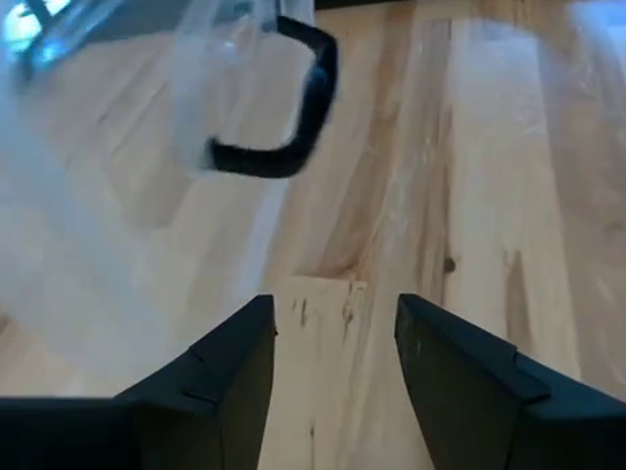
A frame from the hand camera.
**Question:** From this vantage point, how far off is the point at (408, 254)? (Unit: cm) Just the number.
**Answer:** 22.7

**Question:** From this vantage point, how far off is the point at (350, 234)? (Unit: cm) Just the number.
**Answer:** 24.3

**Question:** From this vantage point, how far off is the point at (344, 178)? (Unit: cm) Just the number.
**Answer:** 27.2

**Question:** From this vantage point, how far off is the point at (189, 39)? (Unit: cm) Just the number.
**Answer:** 45.3

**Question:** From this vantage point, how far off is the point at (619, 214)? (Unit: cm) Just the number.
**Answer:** 21.9

